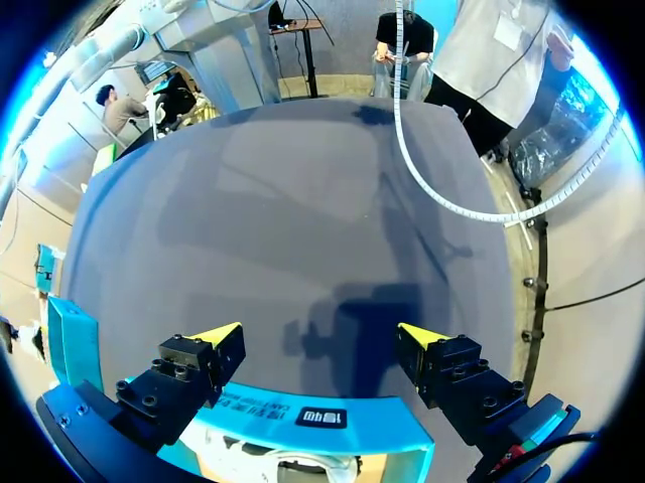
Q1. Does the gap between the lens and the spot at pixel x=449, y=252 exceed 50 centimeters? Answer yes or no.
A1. no

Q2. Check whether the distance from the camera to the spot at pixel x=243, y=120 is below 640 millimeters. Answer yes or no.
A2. yes

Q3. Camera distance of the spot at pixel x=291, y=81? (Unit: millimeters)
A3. 1730 millimeters or so.

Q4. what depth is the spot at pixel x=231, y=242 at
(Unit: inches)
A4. 14 inches from the camera.

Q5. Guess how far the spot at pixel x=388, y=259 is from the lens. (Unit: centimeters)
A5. The spot at pixel x=388, y=259 sits about 31 centimeters away.

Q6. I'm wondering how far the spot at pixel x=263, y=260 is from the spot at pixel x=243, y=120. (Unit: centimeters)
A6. Roughly 40 centimeters in a straight line.

